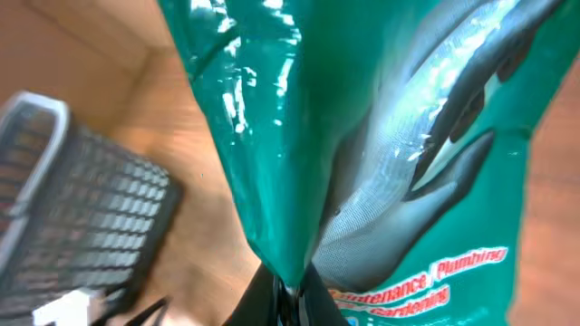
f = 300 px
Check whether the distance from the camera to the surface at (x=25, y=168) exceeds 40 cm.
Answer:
Yep
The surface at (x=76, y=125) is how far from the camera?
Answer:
~46.4 cm
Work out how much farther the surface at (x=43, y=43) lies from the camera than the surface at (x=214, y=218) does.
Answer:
~15.2 cm
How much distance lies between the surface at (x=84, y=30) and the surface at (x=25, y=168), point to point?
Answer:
~44.4 cm
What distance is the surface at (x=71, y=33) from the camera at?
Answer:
~78.8 cm
